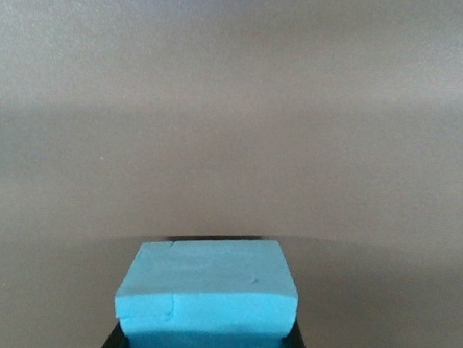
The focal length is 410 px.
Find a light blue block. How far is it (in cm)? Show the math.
Pixel: (206, 308)
Edge pixels: (131, 341), (280, 339)
Size in the image = sqrt((280 - 131)**2 + (341 - 339)**2) = 149 px
Physical size ~ 4.8 cm
Distance from the camera = focal length * physical size / size in the image = 410 * 4.8 / 149 = 13.2 cm
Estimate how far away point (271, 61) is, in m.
0.168
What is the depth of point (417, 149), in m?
0.178
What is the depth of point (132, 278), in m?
0.139
